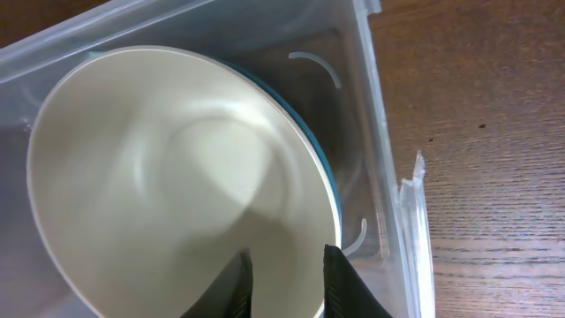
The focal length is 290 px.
From this vantage point, how far off is point (242, 106)? Roughly is fine.
=> approximately 17 centimeters
If I'm looking through this camera, how far away is point (390, 174)? Roughly is fine.
=> approximately 19 centimeters
Find the distance between point (119, 205) and the camera. Roughly is fine.
=> approximately 19 centimeters
distance point (118, 241) and point (270, 149)
Roughly is fine.
=> approximately 11 centimeters
Tell me the distance from the camera to point (476, 176). Roughly is fine.
=> approximately 17 centimeters
I'd like the distance from the camera to point (270, 149). Roughly is fine.
=> approximately 18 centimeters
Guess how far point (250, 136) is from the lens. Roughly is fine.
=> approximately 18 centimeters
